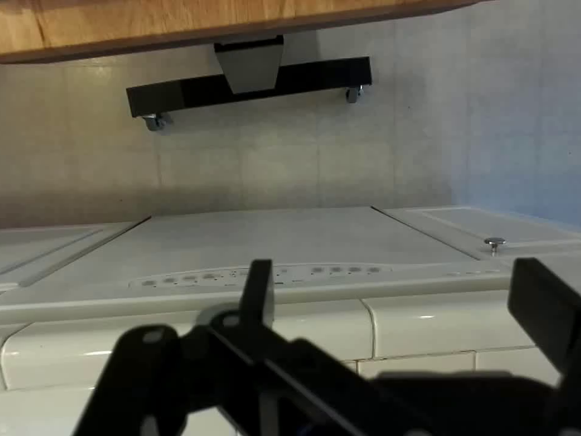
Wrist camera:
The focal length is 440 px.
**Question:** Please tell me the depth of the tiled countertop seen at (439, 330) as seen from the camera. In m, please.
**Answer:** 0.392

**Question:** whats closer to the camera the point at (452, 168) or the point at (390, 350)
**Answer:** point at (390, 350)

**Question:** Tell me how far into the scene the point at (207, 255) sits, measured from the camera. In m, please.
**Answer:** 0.660

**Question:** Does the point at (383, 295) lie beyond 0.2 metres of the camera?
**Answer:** Yes.

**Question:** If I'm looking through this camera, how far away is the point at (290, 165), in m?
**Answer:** 1.250

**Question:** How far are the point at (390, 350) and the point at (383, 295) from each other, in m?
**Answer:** 0.057

